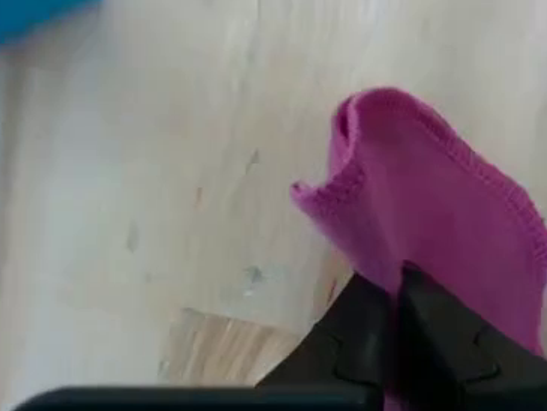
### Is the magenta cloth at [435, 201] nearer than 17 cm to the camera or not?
yes

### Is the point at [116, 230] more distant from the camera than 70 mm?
yes

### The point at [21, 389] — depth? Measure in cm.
16.5

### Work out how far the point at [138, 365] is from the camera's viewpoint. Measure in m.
0.159

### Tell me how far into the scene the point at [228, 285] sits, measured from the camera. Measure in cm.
15.3

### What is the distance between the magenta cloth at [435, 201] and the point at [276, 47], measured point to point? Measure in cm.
7.0

